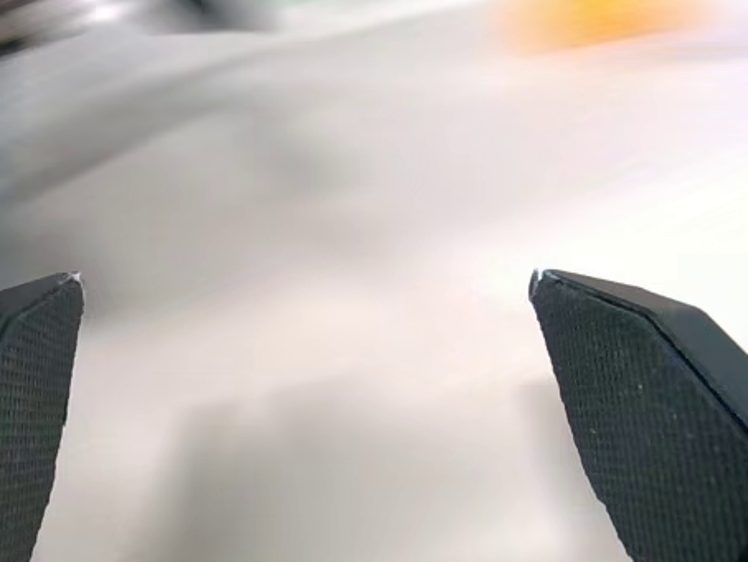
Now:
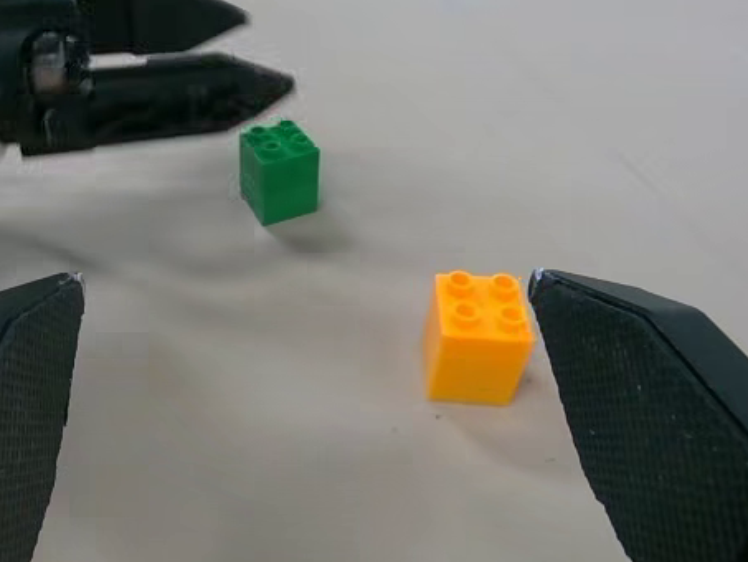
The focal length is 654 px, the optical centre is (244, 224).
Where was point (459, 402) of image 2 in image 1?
[538, 45]
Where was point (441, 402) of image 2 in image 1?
[522, 49]
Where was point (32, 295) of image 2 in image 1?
on the gripper
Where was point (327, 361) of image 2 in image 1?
[403, 55]
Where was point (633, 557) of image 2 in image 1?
on the gripper
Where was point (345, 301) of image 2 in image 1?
[395, 21]
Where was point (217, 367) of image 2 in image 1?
[303, 85]
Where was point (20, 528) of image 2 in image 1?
on the gripper
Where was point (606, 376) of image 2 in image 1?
on the gripper
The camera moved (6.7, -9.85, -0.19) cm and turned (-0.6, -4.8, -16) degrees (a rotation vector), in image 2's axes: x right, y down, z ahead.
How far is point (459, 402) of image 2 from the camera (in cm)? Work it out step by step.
Match in image 1: (538, 45)
Lens distortion: small
Without the rotation = (538, 45) rotated by (0.6, 4.8, 16) degrees = (648, 130)
Parallax in y = 130 - 402 = -272 px
Pixels from centre = 130 - 224 = -94 px
Depth = (focal length * move down - pixels from centre * move ahead) / parallax = (654 * (-9.85) - (-94) * (-0.19)) / (-272) = (-6441.9 - 17.86) / (-272) = -6459.76 / (-272) = 23.7 cm
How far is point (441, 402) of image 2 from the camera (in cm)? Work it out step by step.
Match in image 1: (522, 49)
Lens distortion: small
Without the rotation = (522, 49) rotated by (0.6, 4.8, 16) degrees = (630, 129)
Parallax in y = 129 - 402 = -273 px
Pixels from centre = 129 - 224 = -95 px
Depth = (focal length * move down - pixels from centre * move ahead) / parallax = (654 * (-9.85) - (-95) * (-0.19)) / (-273) = (-6441.9 - 18.05) / (-273) = -6459.95 / (-273) = 23.7 cm
